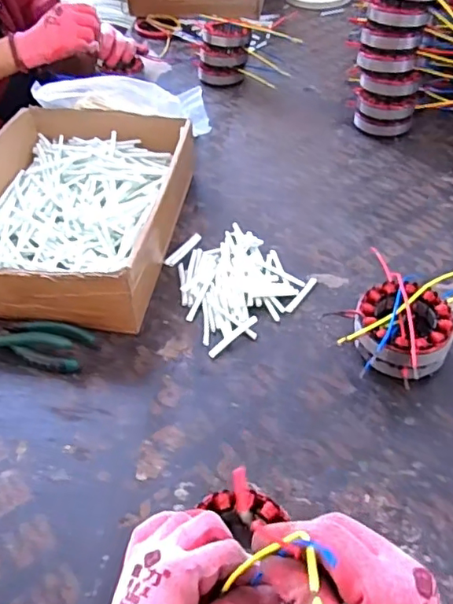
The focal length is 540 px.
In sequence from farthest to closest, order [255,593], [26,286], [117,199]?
[117,199] > [26,286] > [255,593]

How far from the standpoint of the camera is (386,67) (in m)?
0.750

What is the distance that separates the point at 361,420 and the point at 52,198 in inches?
18.01

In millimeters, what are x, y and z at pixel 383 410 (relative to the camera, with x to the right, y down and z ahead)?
(145, 99, 510)

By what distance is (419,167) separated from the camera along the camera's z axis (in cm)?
77.6

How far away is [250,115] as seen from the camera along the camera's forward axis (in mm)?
889

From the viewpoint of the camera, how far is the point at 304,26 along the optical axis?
44.40 inches

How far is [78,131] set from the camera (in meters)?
0.754

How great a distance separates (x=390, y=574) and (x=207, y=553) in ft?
0.415

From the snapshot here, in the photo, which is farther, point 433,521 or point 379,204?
point 379,204

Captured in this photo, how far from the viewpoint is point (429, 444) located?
19.17 inches

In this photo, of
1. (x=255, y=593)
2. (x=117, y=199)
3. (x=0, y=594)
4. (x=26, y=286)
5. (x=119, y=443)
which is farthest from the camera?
(x=117, y=199)

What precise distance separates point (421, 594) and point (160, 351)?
0.339 metres

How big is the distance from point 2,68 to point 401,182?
0.662 meters

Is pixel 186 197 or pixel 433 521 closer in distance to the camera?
pixel 433 521

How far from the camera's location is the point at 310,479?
467 mm

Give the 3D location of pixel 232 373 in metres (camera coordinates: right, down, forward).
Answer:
(0.006, 0.068, 0.538)

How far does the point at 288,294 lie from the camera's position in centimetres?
60.4

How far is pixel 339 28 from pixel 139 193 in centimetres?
68.3

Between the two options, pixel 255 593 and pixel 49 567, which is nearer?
pixel 255 593

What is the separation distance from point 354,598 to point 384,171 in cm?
62.6

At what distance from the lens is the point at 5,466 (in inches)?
19.08

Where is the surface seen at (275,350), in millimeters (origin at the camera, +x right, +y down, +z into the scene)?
(50, 48, 558)
